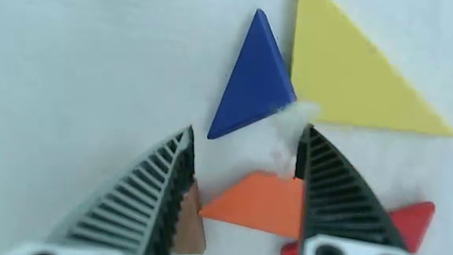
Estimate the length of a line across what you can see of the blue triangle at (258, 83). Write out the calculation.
True span ~ 3.4 cm
Edge pixels: (232, 73), (295, 98)
Span in pixels = sqrt((295 - 232)**2 + (98 - 73)**2) = 68 px
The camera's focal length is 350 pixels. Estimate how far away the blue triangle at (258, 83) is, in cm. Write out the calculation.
Depth = focal length * true span / span in pixels = 350 * 3.4 / 68 = 17.5 cm
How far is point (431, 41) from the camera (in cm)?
15.7
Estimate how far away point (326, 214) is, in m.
0.089
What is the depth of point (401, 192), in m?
0.158
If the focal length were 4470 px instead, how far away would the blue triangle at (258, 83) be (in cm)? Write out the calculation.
Depth = focal length * true span / span in pixels = 4470 * 3.4 / 68 = 223.5 cm
